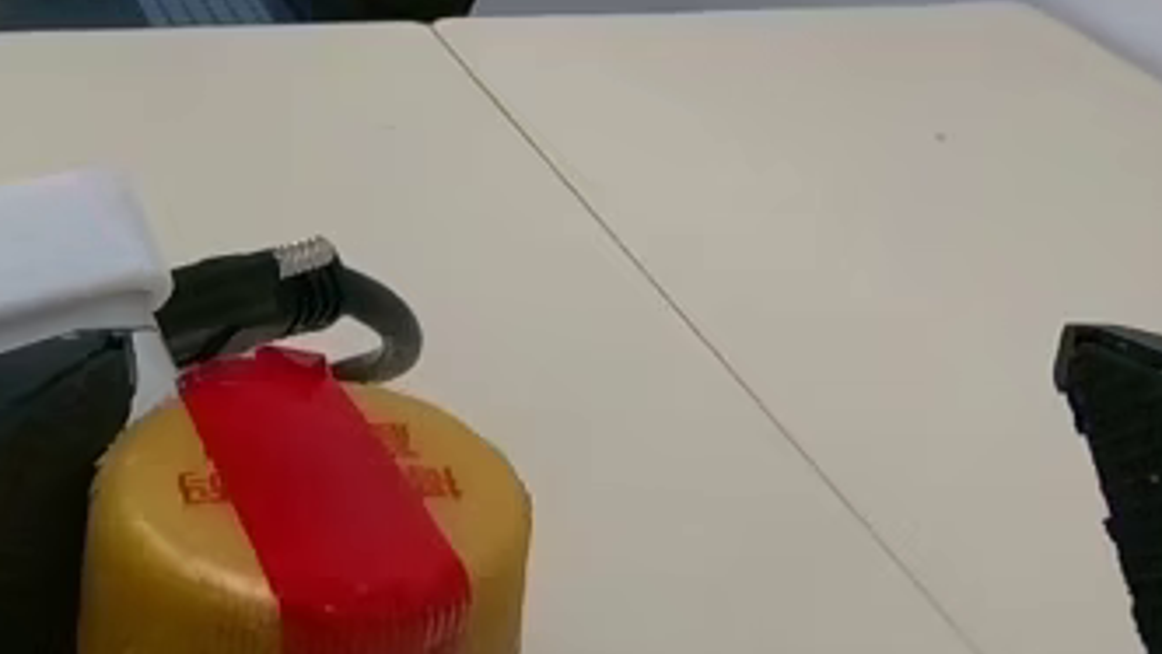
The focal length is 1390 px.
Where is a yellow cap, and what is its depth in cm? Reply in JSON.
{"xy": [306, 564], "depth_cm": 7.9}
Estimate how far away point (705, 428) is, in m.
0.429
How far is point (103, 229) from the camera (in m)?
0.121
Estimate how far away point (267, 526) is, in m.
0.082
